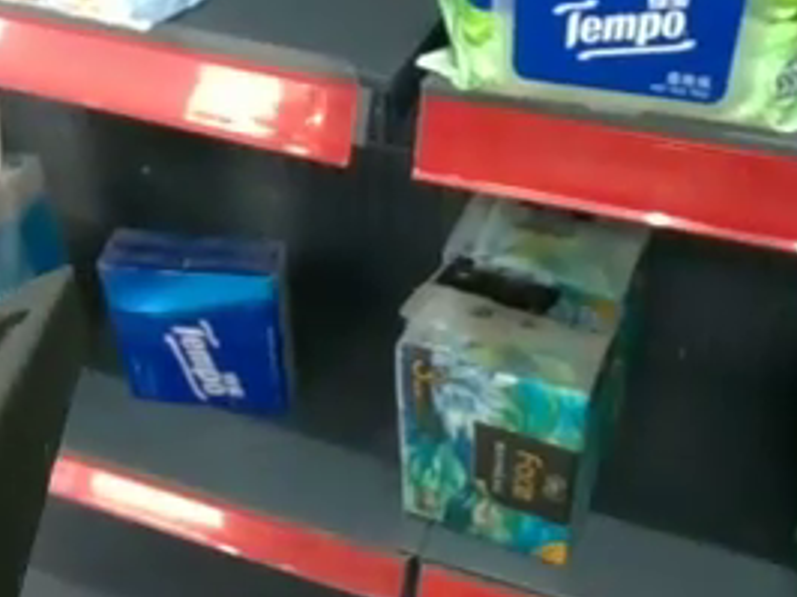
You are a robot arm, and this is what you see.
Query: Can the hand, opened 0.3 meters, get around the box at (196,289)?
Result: yes
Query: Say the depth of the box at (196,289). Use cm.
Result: approx. 81.9 centimeters
